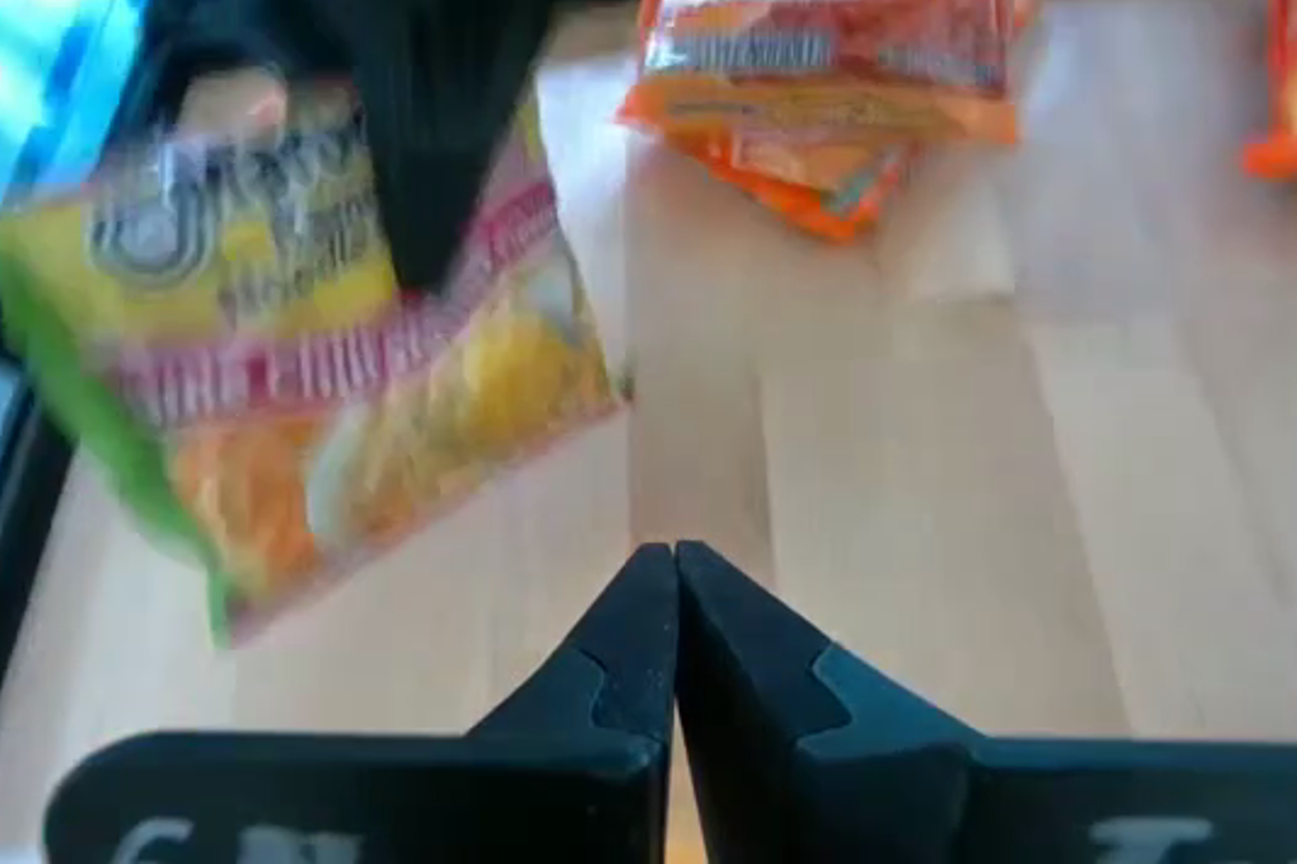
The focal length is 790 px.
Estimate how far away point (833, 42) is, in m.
0.260
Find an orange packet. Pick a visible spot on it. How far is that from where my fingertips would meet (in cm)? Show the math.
Where the fingertips would meet: pixel (666, 572), depth ~ 11.0 cm
Orange packet: pixel (869, 64), depth ~ 25.8 cm
Forward = object depth - fingertip depth = 25.8 - 11.0 = 14.8 cm
Right of the fingertips ~ 8.1 cm
Down from the fingertips ~ -14.1 cm
Distance = sqrt(forward**2 + right**2 + down**2) = sqrt(14.8**2 + 8.1**2 + (-14.1)**2) = 22.0 cm
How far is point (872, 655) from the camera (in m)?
0.235
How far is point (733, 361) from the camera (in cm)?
28.3
